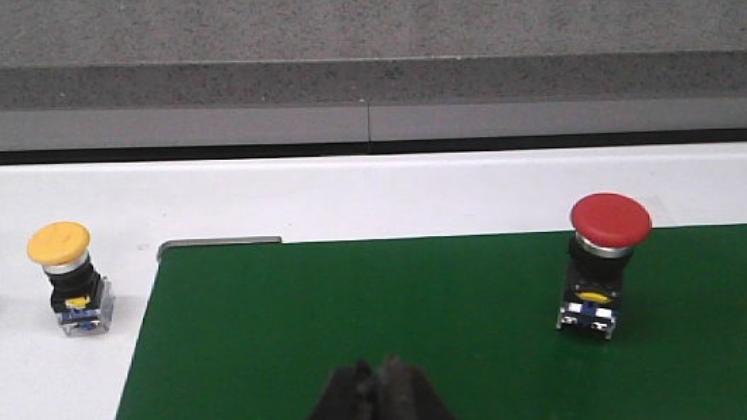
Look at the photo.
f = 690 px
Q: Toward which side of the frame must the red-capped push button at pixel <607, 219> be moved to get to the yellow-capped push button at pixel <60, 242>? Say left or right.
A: Left.
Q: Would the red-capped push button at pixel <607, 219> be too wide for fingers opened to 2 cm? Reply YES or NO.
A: YES.
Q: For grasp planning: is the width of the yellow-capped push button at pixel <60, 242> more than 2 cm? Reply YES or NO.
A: YES.
